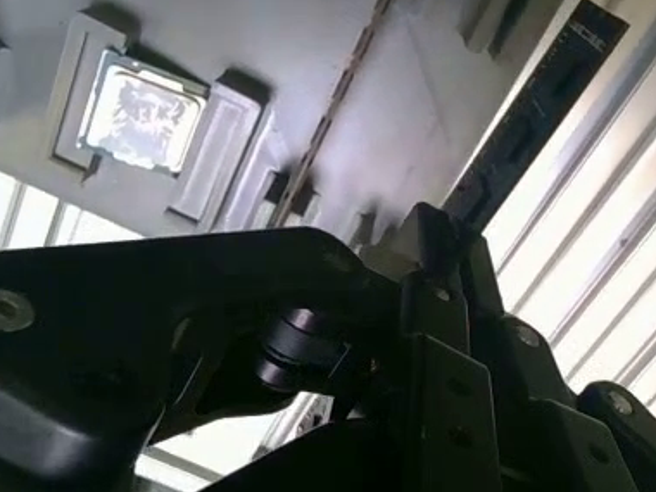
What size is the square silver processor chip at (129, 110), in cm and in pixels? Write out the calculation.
True span ≈ 3.4 cm
Endpoints: (91, 97), (193, 133)
Span in pixels = √((193 − 91)² + (133 − 97)²) = 108 px
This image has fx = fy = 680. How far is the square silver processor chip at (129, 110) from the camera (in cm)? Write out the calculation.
Distance = focal length × true span ÷ span in pixels = 680 × 3.4 ÷ 108 = 21.4 cm
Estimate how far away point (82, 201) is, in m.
0.254
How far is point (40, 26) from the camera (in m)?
0.224
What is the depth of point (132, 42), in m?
0.223
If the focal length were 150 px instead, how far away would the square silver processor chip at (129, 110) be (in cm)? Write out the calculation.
Distance = focal length × true span ÷ span in pixels = 150 × 3.4 ÷ 108 = 4.7 cm
